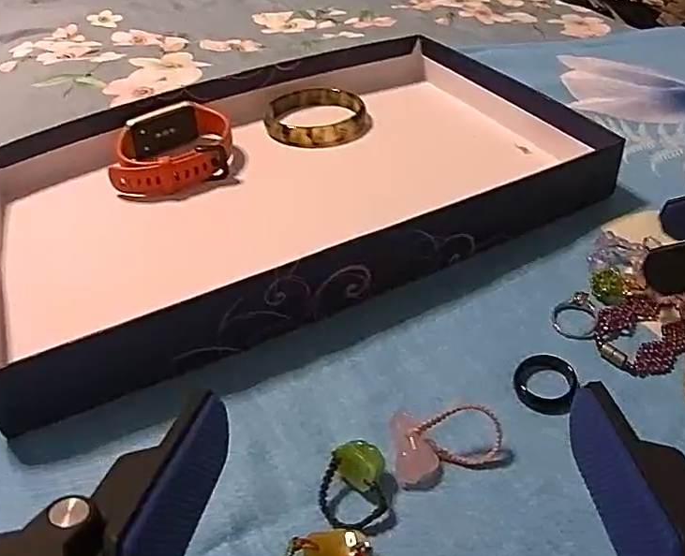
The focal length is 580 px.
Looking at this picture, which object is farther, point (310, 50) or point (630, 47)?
point (310, 50)

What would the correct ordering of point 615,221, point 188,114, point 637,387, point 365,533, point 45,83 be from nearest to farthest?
1. point 365,533
2. point 637,387
3. point 615,221
4. point 188,114
5. point 45,83

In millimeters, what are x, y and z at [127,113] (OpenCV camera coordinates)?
(-129, -95, 317)

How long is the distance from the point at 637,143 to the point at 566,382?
19.9 centimetres

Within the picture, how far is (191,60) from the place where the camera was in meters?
0.61

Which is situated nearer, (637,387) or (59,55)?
(637,387)

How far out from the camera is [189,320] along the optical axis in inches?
7.38

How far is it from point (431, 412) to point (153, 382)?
0.10 metres

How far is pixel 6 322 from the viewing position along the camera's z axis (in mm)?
223

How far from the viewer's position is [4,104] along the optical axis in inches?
20.22

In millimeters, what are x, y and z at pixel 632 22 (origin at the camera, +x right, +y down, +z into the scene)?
(816, -726, 1379)

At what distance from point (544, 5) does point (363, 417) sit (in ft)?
2.99

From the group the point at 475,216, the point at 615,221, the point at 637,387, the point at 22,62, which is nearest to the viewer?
the point at 637,387

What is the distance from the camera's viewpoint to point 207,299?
0.19 m

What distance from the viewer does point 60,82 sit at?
54.1 cm

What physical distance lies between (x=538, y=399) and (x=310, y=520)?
8.3 centimetres

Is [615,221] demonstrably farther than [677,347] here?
Yes

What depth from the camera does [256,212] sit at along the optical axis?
27.3 centimetres

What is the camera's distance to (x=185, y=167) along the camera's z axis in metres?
0.28

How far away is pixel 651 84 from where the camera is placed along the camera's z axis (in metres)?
0.38

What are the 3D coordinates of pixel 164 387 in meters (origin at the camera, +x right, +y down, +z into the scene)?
(-0.063, 0.039, 0.196)

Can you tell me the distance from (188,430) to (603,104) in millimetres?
351

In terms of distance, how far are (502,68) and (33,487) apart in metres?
0.39
